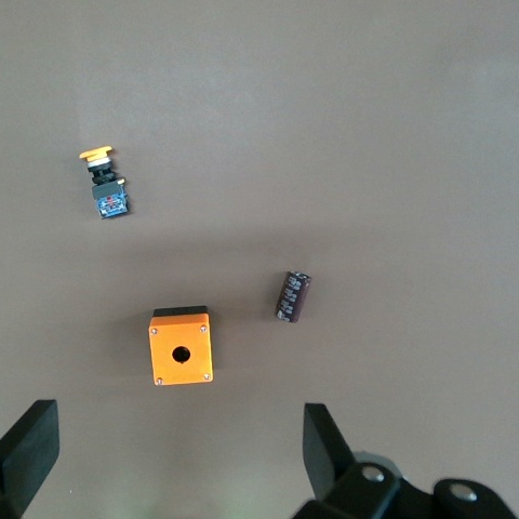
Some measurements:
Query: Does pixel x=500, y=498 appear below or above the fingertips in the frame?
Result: below
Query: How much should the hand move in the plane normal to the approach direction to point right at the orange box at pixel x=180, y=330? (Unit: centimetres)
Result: 2.5 left, then 6.0 down
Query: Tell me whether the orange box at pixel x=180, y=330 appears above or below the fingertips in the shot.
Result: above
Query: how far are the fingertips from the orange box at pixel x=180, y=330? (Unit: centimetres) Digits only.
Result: 33.4
